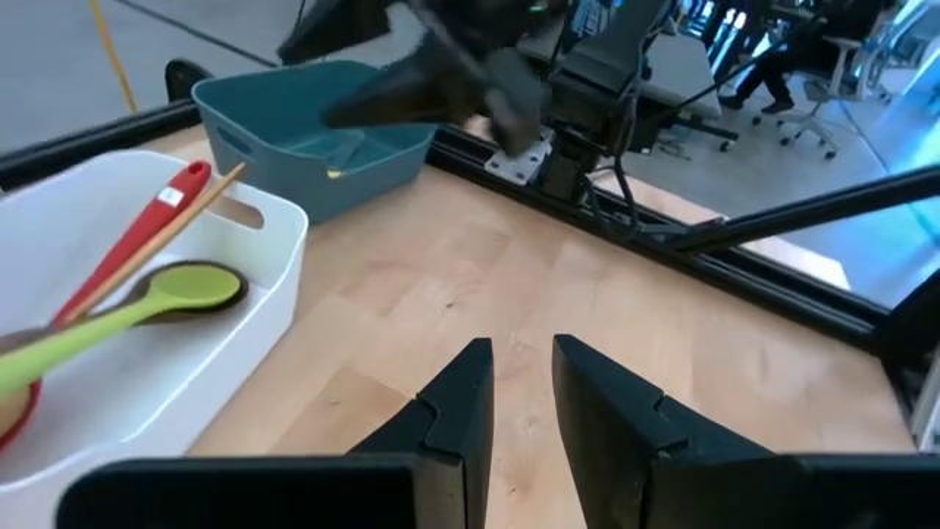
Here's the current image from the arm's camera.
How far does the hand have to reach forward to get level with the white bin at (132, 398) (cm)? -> 12.2
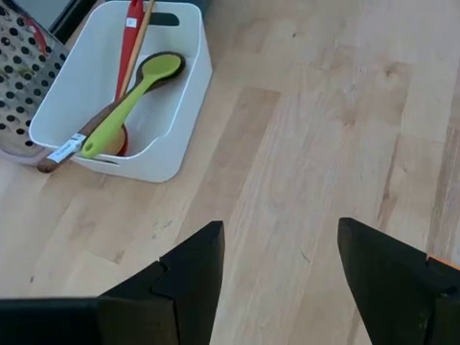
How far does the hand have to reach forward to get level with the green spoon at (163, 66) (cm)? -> 30.7
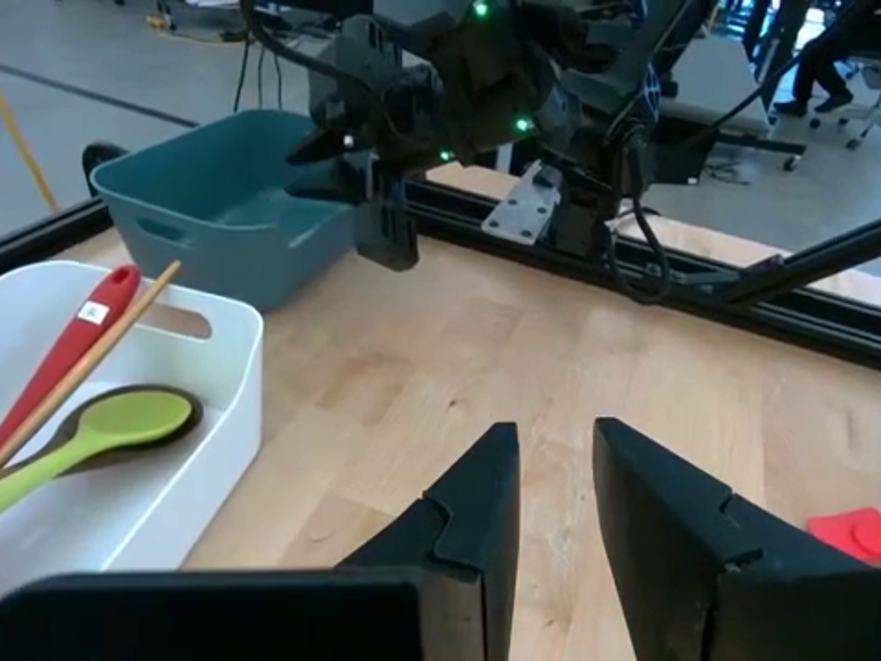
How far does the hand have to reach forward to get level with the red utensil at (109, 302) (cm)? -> 18.3
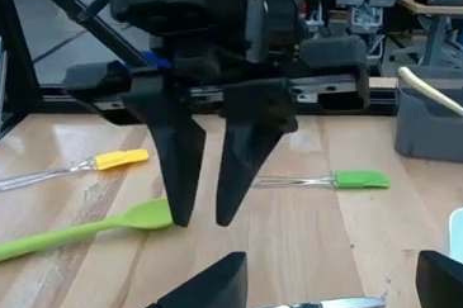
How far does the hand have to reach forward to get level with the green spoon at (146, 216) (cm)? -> 25.9
